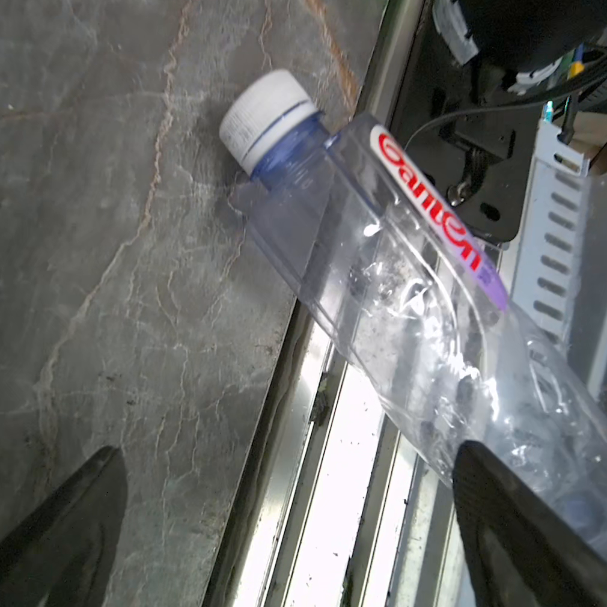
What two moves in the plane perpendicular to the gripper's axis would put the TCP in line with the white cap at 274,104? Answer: Left by 0.004 m and up by 0.065 m.
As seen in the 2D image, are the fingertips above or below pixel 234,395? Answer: Below.
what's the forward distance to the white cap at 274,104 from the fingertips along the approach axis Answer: Roughly 0.087 m.
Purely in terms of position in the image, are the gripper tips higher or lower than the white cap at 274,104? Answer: Lower.
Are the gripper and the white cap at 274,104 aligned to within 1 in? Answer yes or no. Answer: No.
